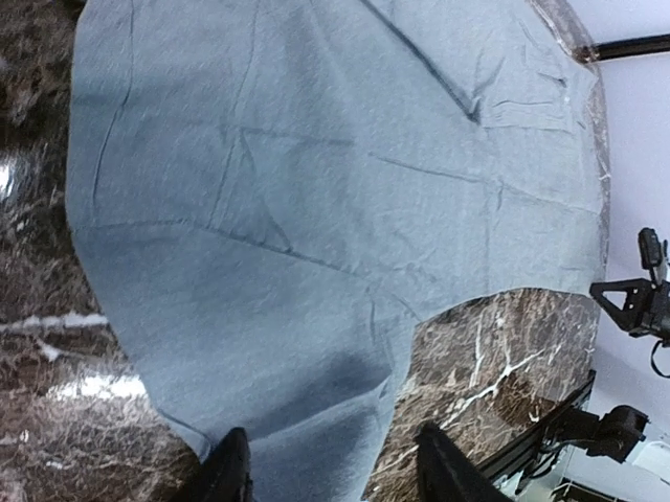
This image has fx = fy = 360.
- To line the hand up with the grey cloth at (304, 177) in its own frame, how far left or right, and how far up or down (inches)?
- left: 1 inch, then up: 2 inches
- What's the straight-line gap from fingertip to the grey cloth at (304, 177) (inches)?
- about 5 inches
